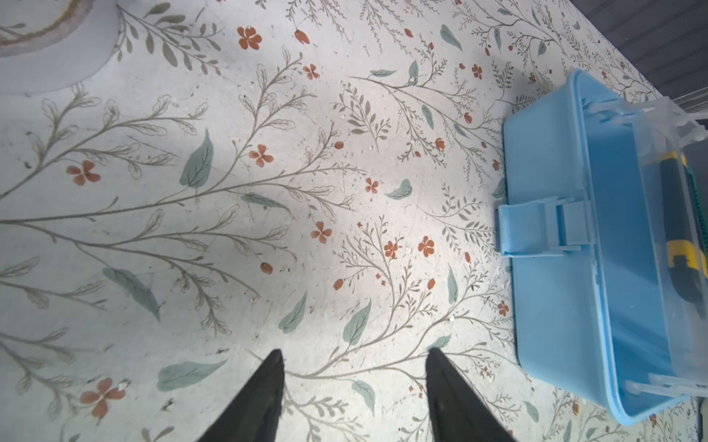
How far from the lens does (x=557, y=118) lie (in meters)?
0.222

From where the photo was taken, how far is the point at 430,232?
21.6 centimetres

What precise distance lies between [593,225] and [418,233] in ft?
0.428

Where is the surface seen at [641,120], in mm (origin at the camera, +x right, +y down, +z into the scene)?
(288, -95, 249)

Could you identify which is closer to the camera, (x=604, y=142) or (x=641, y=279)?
(x=641, y=279)

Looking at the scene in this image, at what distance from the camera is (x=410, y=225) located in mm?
208

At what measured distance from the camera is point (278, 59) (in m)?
0.180

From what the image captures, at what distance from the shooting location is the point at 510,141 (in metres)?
0.265

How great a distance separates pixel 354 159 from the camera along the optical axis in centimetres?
19.5

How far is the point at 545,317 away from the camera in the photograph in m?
0.215

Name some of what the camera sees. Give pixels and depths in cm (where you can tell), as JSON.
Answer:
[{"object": "yellow-and-black utility knife", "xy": [678, 218]}, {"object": "case", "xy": [555, 306], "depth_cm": 20.8}, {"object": "table cover", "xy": [267, 191], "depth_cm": 16.4}]

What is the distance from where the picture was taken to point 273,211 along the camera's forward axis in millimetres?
164

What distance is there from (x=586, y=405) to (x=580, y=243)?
0.208 meters

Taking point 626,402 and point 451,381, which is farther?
point 626,402

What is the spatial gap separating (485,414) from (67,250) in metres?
0.186

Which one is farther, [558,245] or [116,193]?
[558,245]

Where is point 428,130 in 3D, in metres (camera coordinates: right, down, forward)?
(0.069, -0.079, 0.232)

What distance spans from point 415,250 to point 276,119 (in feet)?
0.465
